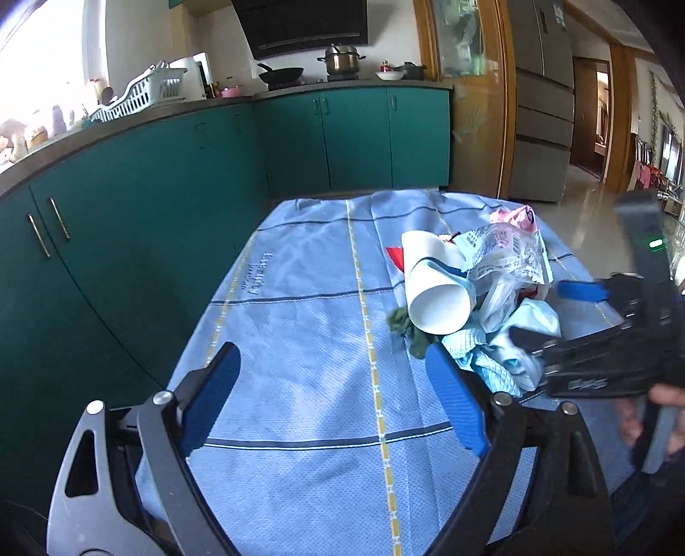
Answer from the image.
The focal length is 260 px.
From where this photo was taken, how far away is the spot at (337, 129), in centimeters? It's 147.8cm away.
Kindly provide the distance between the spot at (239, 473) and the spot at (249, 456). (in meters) About 0.016m apart.
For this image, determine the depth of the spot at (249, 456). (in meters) Depth: 0.156m.
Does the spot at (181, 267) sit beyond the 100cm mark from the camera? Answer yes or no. no
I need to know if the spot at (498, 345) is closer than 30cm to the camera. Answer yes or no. yes
